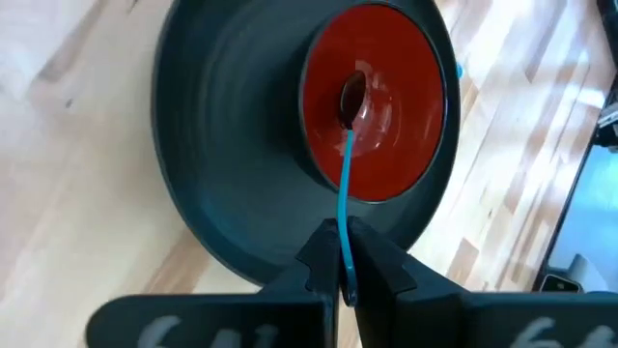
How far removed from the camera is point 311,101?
0.172m

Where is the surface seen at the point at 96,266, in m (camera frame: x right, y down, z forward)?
(-0.122, 0.050, 0.176)

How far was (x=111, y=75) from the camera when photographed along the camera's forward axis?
16.8 centimetres

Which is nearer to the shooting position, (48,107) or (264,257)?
(48,107)

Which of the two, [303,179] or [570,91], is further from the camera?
[570,91]

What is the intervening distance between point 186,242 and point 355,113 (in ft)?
0.442

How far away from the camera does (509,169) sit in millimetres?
406

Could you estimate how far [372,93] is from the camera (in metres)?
0.207

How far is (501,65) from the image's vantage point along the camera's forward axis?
1.206ft

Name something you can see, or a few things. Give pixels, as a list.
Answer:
- blue-handled spoon (345, 184)

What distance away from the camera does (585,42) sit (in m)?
0.480

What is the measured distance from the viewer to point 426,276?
6.4 centimetres

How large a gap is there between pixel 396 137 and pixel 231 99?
113 mm

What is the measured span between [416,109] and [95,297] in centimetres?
23.0

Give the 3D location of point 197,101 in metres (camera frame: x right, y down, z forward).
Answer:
(-0.067, -0.044, 0.182)

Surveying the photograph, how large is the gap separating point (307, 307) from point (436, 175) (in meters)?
0.277

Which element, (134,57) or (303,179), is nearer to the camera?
(134,57)

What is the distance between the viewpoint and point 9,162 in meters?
0.151
